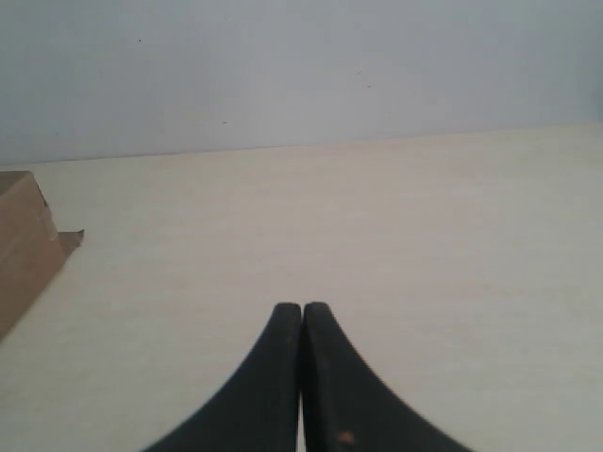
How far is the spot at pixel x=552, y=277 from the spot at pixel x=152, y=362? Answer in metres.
0.349 m
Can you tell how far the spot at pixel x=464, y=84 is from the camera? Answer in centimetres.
65.9 cm
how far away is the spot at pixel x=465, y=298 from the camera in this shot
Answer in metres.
0.407 m
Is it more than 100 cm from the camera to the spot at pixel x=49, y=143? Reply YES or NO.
NO
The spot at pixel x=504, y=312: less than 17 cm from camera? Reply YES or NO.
NO
